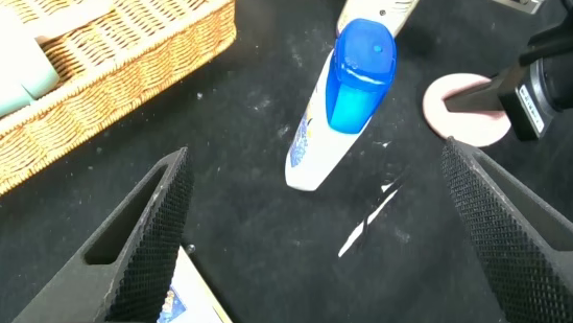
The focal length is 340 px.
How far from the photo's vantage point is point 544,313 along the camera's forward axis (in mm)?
72

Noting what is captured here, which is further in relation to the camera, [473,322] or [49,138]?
[473,322]

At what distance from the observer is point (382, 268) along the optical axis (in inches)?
11.80

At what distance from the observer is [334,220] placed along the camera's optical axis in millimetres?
308

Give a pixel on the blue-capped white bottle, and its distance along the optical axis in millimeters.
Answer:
(340, 104), 180 millimeters

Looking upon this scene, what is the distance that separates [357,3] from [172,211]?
31.6 cm

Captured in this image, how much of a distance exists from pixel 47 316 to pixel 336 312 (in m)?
0.254

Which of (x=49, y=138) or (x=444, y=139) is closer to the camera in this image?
(x=49, y=138)

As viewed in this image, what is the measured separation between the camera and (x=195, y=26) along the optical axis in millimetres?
293

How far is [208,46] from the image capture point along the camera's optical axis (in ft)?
1.092

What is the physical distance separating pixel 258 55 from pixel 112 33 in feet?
0.474

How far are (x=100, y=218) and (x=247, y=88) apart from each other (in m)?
0.179

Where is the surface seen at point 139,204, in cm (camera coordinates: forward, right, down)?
(9.0, -3.9, 1.1)

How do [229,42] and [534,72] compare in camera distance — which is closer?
[534,72]

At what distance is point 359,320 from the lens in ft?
0.919

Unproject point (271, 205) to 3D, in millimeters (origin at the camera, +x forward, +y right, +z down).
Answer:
(303, -13, 39)

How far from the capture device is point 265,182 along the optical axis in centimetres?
31.0

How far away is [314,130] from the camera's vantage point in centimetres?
21.4
